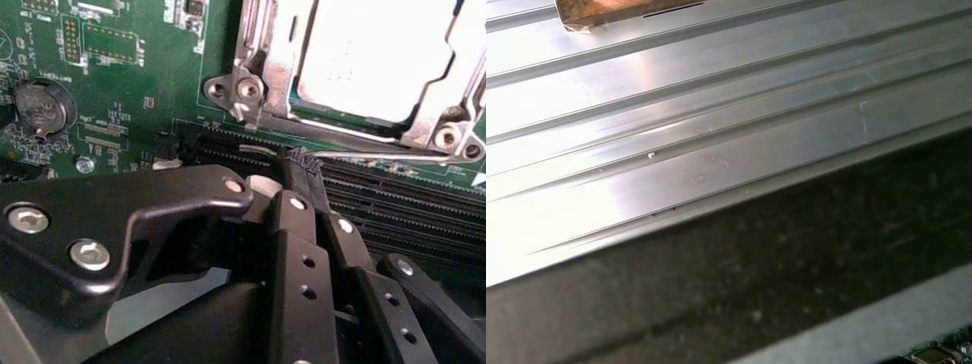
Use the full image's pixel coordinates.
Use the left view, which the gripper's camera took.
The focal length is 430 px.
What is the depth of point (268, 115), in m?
0.154
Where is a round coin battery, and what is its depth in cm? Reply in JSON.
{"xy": [46, 107], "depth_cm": 16.3}
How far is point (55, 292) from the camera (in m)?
0.067
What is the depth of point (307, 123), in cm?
15.2
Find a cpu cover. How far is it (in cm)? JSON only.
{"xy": [268, 19], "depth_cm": 13.3}
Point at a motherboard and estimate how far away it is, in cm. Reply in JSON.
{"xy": [133, 7], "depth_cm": 14.3}
